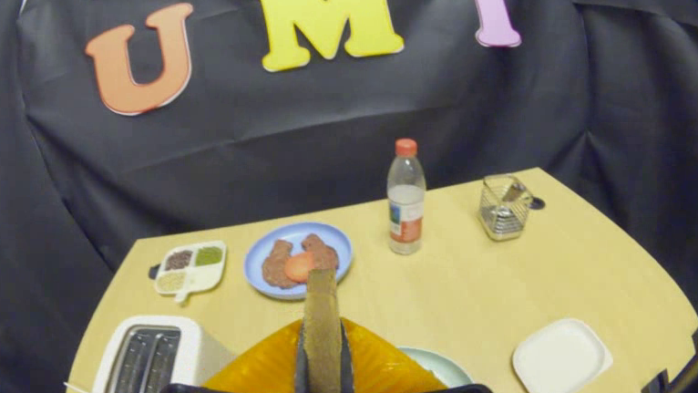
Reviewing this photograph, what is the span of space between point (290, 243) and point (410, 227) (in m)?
0.24

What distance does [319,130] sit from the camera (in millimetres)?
720

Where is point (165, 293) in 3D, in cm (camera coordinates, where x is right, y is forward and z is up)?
(-34.1, 44.3, -21.1)

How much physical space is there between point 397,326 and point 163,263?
0.49 metres

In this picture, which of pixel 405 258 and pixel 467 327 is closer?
pixel 467 327

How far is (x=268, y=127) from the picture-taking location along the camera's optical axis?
27.32 inches

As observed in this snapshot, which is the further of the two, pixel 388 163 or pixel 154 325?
pixel 388 163

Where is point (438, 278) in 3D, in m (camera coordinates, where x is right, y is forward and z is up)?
(0.154, 0.464, -0.159)

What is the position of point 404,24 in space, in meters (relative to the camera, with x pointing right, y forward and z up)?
(0.147, 0.608, 0.495)

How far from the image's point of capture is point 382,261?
52.5cm

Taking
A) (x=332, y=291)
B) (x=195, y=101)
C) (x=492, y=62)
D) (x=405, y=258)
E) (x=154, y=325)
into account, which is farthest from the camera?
(x=492, y=62)

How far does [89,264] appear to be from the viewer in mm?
601

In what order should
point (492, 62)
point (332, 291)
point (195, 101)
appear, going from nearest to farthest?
point (332, 291) → point (195, 101) → point (492, 62)

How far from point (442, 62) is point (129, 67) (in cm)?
81.6

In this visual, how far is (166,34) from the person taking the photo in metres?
0.51

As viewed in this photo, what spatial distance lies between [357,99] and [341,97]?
0.04 m

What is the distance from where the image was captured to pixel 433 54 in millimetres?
654

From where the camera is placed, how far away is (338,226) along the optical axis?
2.097 ft

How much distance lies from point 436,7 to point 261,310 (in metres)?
0.88

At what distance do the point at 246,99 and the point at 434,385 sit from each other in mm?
724

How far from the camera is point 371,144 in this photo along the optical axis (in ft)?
2.48

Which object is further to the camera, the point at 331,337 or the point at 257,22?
the point at 257,22

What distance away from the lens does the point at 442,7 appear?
0.58 metres
